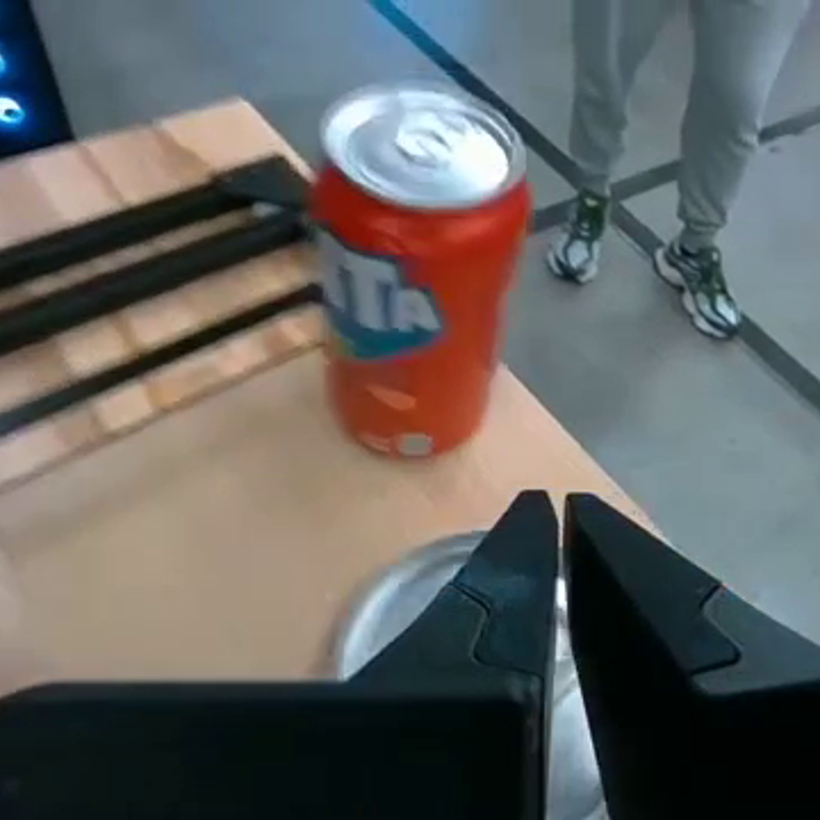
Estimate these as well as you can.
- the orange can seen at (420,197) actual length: 12.6 cm
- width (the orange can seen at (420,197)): 5.7 cm
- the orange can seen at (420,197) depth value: 19.5 cm
